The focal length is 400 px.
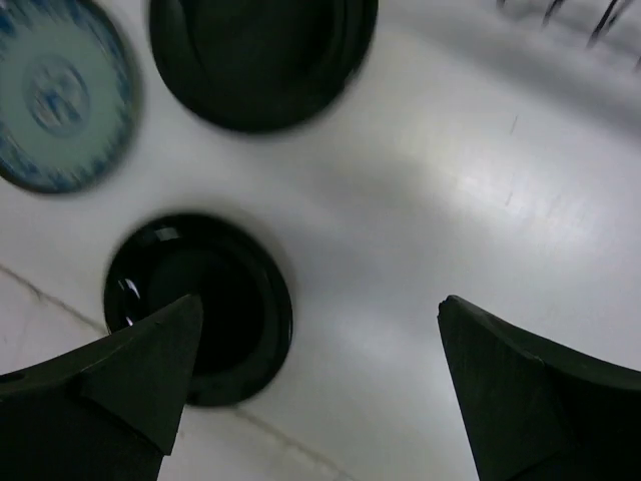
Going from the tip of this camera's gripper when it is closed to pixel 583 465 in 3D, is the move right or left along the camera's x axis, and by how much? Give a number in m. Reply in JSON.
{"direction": "right", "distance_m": 0.048}

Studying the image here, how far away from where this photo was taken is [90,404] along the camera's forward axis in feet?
0.253

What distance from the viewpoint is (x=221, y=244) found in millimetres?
291

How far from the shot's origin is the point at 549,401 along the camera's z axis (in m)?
0.077

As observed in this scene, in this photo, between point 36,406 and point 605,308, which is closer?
point 36,406

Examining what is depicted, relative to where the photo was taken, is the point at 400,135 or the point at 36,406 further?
the point at 400,135

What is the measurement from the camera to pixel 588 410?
66 mm

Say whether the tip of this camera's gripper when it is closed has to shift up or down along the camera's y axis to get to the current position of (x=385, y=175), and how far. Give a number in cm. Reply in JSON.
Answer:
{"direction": "up", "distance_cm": 6.9}

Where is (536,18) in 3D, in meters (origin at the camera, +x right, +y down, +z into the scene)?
(0.126, -0.138, 0.236)

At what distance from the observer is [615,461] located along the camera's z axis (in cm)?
6.2

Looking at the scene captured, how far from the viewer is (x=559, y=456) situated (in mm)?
74

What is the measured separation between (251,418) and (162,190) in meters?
0.192

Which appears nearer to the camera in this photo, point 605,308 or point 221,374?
point 605,308

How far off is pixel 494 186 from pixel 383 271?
0.302 feet

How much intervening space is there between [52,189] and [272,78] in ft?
0.655

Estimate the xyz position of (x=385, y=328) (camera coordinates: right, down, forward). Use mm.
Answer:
(41, 59, 283)

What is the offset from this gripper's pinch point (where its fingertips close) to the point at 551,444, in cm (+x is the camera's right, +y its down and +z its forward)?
(4.7, 1.8, -7.2)

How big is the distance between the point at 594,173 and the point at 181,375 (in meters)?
0.258

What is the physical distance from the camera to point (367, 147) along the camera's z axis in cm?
26.7

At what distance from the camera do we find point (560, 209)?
250mm

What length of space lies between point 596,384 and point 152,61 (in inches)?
12.72

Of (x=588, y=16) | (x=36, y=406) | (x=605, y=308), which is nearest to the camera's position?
(x=36, y=406)

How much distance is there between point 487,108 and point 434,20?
65mm

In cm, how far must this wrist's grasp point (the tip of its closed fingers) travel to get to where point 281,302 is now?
14.4

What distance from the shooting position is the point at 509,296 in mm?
264

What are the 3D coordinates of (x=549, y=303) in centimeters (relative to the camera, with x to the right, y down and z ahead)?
(14.7, 3.8, 26.0)

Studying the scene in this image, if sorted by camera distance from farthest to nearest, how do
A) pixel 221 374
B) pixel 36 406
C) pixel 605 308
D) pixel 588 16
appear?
pixel 221 374 → pixel 605 308 → pixel 588 16 → pixel 36 406
